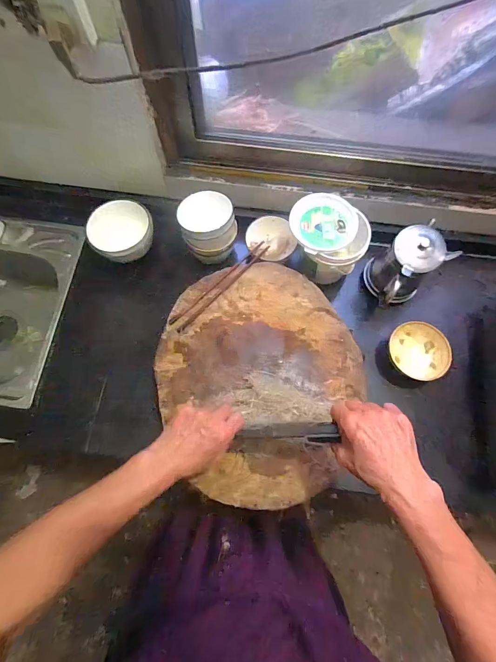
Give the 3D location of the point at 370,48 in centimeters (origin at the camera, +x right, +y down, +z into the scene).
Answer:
(31.4, -72.5, 82.8)

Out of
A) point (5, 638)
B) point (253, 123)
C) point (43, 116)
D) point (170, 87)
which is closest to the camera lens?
point (5, 638)

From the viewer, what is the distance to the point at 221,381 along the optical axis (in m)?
0.568

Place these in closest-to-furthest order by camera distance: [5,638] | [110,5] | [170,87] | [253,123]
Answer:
[5,638] < [110,5] < [170,87] < [253,123]

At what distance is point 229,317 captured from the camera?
60.5 cm

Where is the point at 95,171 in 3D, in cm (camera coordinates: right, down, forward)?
(-31.9, -33.4, 67.5)

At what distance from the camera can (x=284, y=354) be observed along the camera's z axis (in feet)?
1.898

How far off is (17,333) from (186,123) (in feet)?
2.314

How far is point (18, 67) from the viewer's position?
0.541 metres

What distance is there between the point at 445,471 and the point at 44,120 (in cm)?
100.6

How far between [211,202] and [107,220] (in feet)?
0.735

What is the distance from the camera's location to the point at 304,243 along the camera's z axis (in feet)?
1.956

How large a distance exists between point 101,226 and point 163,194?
0.477ft

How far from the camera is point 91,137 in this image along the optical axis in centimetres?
61.4

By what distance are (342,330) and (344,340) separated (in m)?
0.020

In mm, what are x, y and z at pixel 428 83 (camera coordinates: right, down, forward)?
(394, -539, 704)

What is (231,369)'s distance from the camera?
574 millimetres

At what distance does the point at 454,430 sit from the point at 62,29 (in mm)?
875

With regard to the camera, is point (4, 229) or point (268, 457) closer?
point (268, 457)

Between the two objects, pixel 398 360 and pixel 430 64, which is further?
pixel 430 64

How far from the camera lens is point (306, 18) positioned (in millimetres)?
822

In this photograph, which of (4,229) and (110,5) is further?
(4,229)

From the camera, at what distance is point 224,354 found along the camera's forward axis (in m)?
0.583
